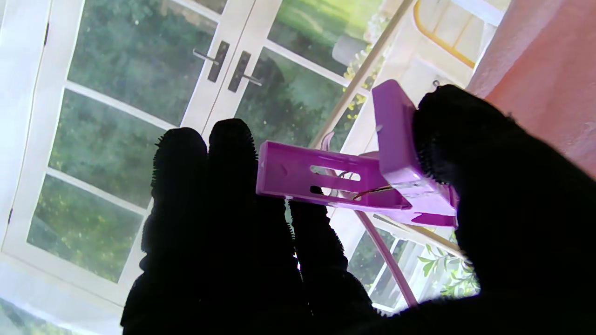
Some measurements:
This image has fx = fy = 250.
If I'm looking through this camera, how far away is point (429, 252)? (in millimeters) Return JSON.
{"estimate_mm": 591}
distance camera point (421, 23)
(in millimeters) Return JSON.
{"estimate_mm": 476}
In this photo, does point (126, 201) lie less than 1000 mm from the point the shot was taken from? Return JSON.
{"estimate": true}
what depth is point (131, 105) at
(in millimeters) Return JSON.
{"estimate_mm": 475}
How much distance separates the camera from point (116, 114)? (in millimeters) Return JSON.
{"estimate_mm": 479}
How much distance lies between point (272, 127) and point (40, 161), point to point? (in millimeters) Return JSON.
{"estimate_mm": 466}
